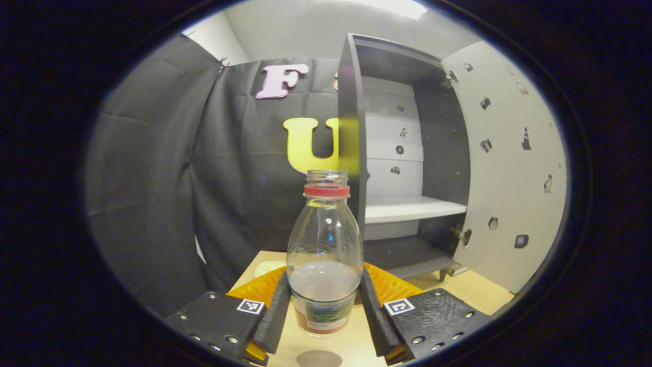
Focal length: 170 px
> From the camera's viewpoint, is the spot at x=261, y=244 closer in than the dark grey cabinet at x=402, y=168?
No
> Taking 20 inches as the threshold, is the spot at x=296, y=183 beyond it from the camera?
Yes
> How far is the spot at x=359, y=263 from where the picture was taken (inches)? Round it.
4
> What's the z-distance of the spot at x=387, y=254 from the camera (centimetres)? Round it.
50
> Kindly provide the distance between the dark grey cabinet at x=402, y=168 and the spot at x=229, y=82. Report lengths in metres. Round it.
1.15
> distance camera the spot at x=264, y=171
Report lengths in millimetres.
723
